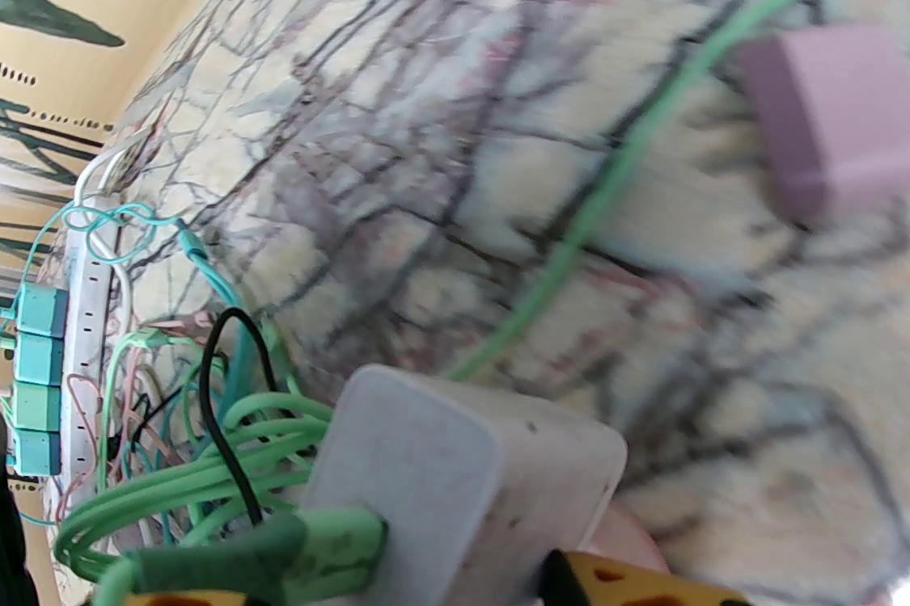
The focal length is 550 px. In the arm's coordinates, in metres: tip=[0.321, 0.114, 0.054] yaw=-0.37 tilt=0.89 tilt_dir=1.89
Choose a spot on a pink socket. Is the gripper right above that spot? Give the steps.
Pink socket: at (626, 540)
Spot straight below the gripper: (434, 539)
Offset right in the picture ≈ 0.020 m
Offset up in the picture ≈ -0.015 m
Picture right, in the arm's axes = (cos(yaw), sin(yaw)) = (cos(-0.37), sin(-0.37)) = (0.932, -0.362)
Picture up, in the arm's axes = (-sin(yaw), cos(yaw)) = (0.362, 0.932)
Move = offset right × picture right + offset up × picture up = 0.020 × (0.932, -0.362) + (-0.015) × (0.362, 0.932) = (0.013, -0.021) m
New position = tip + move = (0.321, 0.114) + (0.013, -0.021) = (0.334, 0.093) m
Length of the move = √(0.013² + (-0.021)²) = 0.025 m
Lined up (within 0.02 m)? 0.025 ≥ 0.02, so no
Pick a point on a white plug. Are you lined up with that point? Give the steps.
White plug: at (455, 490)
Spot straight below the gripper: (434, 539)
Offset right in the picture ≈ 0.014 m
Offset up in the picture ≈ 0.014 m
Picture right, in the arm's axes = (cos(yaw), sin(yaw)) = (cos(-0.37), sin(-0.37)) = (0.932, -0.362)
Picture up, in the arm's axes = (-sin(yaw), cos(yaw)) = (0.362, 0.932)
Move = offset right × picture right + offset up × picture up = 0.014 × (0.932, -0.362) + 0.014 × (0.362, 0.932) = (0.018, 0.008) m
New position = tip + move = (0.321, 0.114) + (0.018, 0.008) = (0.339, 0.122) m
Length of the move = √(0.018² + 0.008²) = 0.01970 m
Lined up (within 0.02 m)? 0.01970 < 0.02, so yes
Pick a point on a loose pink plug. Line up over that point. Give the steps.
Loose pink plug: at (837, 118)
Spot straight below the gripper: (434, 539)
Offset right in the picture ≈ 0.079 m
Offset up in the picture ≈ 0.078 m
Picture right, in the arm's axes = (cos(yaw), sin(yaw)) = (cos(-0.37), sin(-0.37)) = (0.932, -0.362)
Picture up, in the arm's axes = (-sin(yaw), cos(yaw)) = (0.362, 0.932)
Move = offset right × picture right + offset up × picture up = 0.079 × (0.932, -0.362) + 0.078 × (0.362, 0.932) = (0.102, 0.044) m
New position = tip + move = (0.321, 0.114) + (0.102, 0.044) = (0.423, 0.158) m
Length of the move = √(0.102² + 0.044²) = 0.111 m
Already lined up (within 0.02 m)? 0.111 ≥ 0.02, so no
